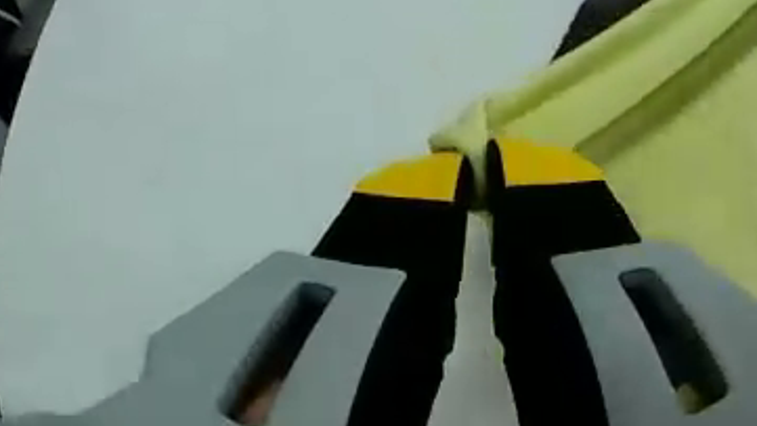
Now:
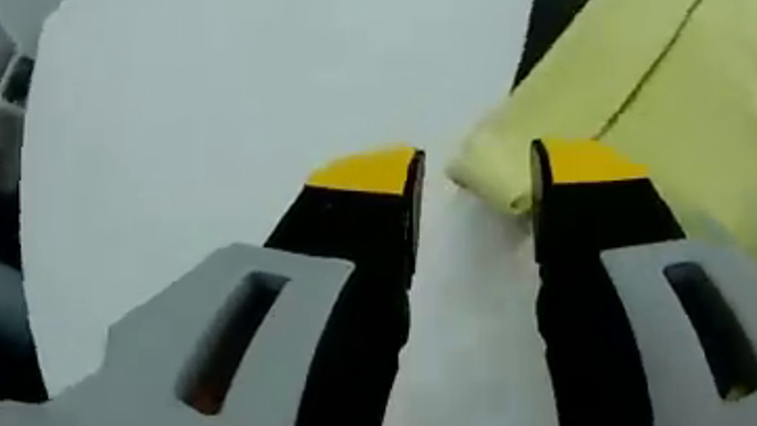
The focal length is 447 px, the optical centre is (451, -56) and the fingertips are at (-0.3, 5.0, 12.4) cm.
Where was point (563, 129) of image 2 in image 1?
[543, 137]
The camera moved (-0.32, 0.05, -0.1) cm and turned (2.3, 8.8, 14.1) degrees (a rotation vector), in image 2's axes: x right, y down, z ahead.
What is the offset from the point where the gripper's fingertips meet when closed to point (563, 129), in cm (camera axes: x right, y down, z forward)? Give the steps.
Same point in image 1: (543, 137)
Lens distortion: too large to triangulate
Depth ≈ 13.3 cm
Right of the camera ≈ 3.6 cm
Down from the camera ≈ 6.0 cm
Offset = (right, down, depth) - fingertips = (3.6, 6.0, 13.3) - (-0.3, 5.0, 12.4) = (3.9, 1.0, 0.9) cm
Is that point where the fingertips would close? maybe
